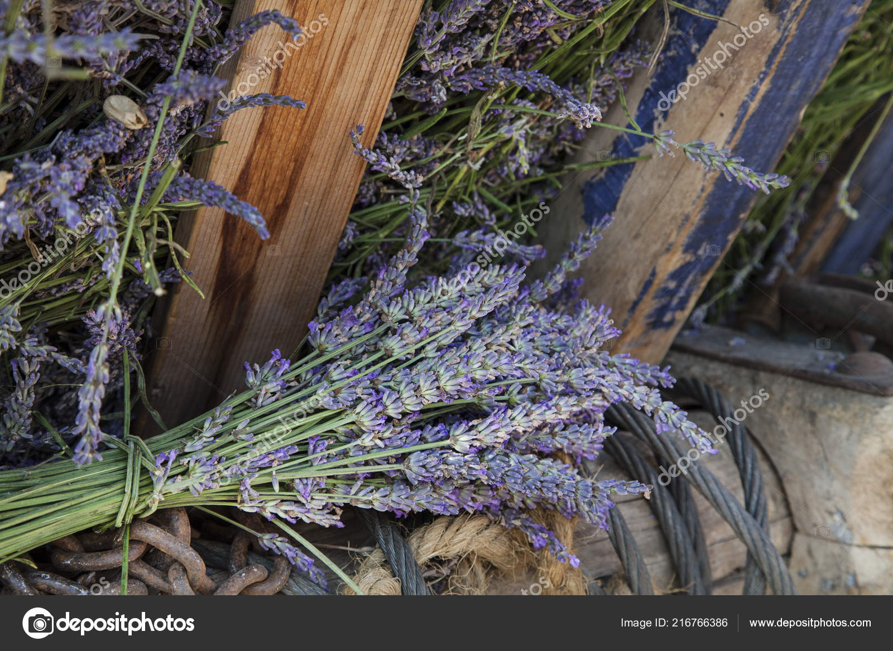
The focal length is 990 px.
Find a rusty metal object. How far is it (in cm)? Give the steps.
Location: (142, 572)
Edge pixels: (0, 567), (287, 562)
Size in pixels = √((287 - 0)² + (567 - 562)²) = 287 px
Actual size ≈ 19.0 cm
Distance from the camera = focal length × actual size / size in pixels = 990 × 19.0 / 287 = 65.5 cm
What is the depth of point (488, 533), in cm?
74.6
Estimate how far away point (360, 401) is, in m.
0.67
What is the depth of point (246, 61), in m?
0.65
